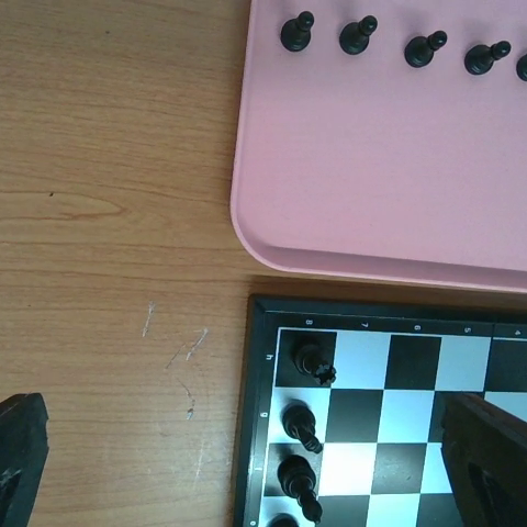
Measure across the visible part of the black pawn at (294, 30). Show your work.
Physical size ≈ 1.4 cm
Edge pixels: (283, 28), (310, 33)
Apparent size = sqrt((310 - 283)^2 + (33 - 28)^2) = 27 px
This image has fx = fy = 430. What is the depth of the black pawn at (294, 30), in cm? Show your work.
Distance from the camera = focal length * physical size / apparent size = 430 * 1.4 / 27 = 22.3 cm
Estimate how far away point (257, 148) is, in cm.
22.7
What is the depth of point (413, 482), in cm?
24.9
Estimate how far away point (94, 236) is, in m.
0.222
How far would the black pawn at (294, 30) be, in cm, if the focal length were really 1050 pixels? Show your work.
Distance from the camera = focal length * physical size / apparent size = 1050 * 1.4 / 27 = 54.4 cm
